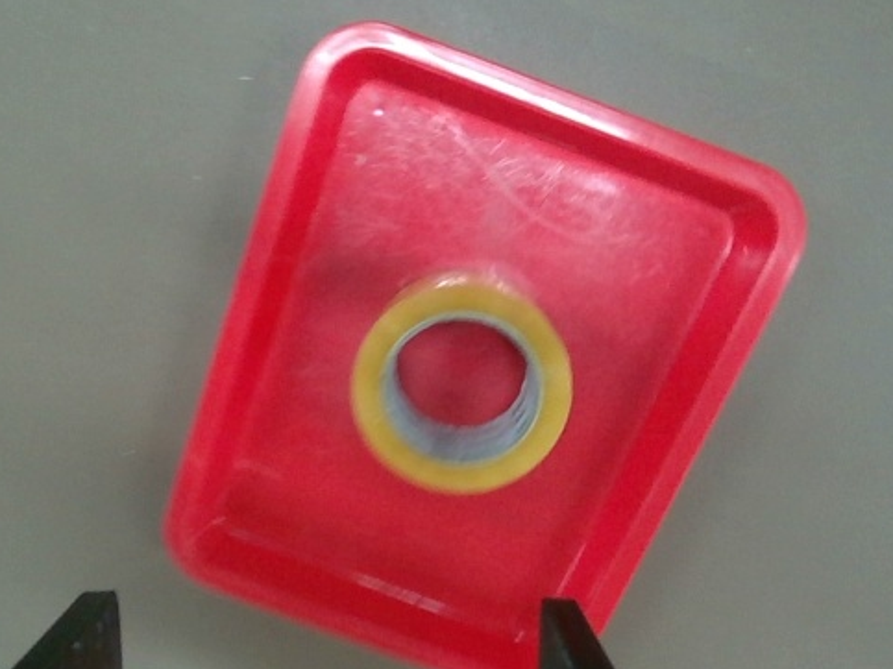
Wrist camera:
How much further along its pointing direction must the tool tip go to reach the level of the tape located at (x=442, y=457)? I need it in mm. 217
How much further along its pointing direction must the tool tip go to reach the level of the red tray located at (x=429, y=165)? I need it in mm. 238
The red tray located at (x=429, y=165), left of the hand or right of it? right
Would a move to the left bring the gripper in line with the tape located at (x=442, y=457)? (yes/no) No
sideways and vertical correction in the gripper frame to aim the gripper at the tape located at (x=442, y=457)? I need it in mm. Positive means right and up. (44, -21)
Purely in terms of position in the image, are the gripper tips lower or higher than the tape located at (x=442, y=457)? Lower
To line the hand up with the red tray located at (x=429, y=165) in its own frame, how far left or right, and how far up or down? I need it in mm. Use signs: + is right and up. (38, 135)
